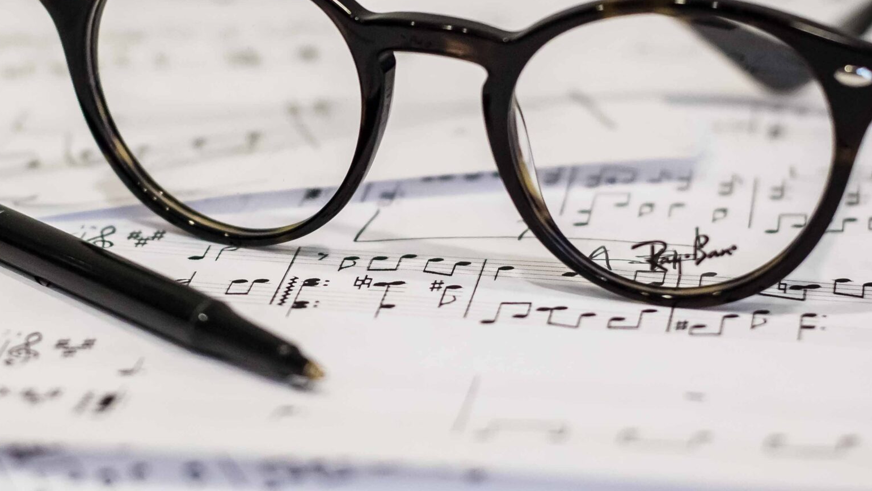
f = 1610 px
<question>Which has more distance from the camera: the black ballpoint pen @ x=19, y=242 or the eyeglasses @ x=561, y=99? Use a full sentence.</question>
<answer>Of the two, the eyeglasses @ x=561, y=99 and the black ballpoint pen @ x=19, y=242, the farther is the eyeglasses.</answer>
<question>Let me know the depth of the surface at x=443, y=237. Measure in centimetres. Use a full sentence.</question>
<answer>In camera coordinates, the surface at x=443, y=237 has a depth of 23.4 centimetres.</answer>
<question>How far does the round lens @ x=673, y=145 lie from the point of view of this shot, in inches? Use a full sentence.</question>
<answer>The distance from the camera to the round lens @ x=673, y=145 is 9.9 inches.</answer>
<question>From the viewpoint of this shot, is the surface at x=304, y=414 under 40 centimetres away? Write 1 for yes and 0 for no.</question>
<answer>1</answer>
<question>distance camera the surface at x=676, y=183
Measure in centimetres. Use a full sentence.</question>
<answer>The estimated depth of the surface at x=676, y=183 from the camera is 24.6 centimetres.</answer>
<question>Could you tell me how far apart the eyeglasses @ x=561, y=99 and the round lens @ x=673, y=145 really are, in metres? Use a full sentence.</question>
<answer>Taking depth into account, the eyeglasses @ x=561, y=99 and the round lens @ x=673, y=145 are 0.023 metres apart.</answer>
